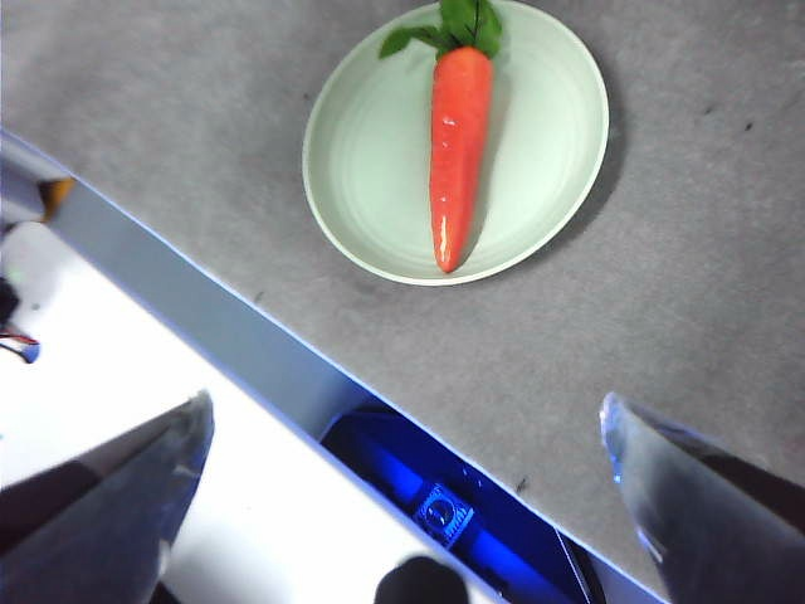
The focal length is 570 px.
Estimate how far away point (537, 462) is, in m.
0.32
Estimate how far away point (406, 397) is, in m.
0.35
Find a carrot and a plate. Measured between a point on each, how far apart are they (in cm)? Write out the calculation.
Carrot: at (454, 137), depth ≈ 34.5 cm
Plate: at (554, 165), depth ≈ 35.9 cm
Gap across the image ≈ 6.5 cm
Depth gap = 35.9 − 34.5 = 1.4 cm
Distance = √(gap across the image² + depth gap²) = √(6.5² + 1.4²) = 6.6 cm
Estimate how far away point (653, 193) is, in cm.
34.1
